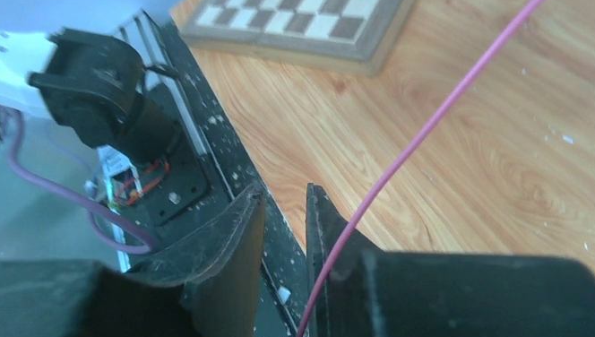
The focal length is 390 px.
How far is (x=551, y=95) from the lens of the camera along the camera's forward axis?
11.70 inches

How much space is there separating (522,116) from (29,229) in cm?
54.7

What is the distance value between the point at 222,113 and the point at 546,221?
0.344m

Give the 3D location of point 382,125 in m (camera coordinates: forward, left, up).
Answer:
(0.346, -0.076, 0.039)

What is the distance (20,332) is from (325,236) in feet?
0.219

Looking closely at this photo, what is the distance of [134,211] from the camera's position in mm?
412

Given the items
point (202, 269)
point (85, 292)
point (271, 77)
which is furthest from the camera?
point (271, 77)

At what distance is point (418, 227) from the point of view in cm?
29.4

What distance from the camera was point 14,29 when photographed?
1.832 ft

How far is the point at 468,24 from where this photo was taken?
358mm

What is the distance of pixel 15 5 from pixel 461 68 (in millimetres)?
607

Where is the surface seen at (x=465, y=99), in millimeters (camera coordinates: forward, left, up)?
(325, -144, 59)

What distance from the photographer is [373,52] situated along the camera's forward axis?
358 millimetres

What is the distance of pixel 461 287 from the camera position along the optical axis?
0.106 ft

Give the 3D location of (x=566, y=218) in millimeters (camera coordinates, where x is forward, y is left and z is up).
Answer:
(257, -180, -33)

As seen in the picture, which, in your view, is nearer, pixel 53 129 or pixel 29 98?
pixel 29 98

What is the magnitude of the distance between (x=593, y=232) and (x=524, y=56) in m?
0.155

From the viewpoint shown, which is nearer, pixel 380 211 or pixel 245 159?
pixel 380 211

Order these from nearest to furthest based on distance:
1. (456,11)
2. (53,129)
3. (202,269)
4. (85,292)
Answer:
(85,292) < (202,269) < (456,11) < (53,129)

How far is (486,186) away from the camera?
287 millimetres

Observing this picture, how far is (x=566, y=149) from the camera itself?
0.276m

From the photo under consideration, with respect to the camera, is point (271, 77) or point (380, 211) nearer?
point (380, 211)

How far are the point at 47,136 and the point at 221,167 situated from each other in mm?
312
